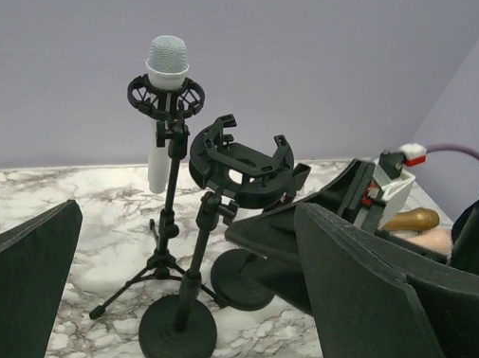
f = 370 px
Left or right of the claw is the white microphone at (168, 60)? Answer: Left
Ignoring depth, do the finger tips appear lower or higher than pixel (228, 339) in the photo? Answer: Higher
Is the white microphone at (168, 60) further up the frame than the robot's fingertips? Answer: Yes
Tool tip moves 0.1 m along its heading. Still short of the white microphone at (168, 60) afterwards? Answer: Yes
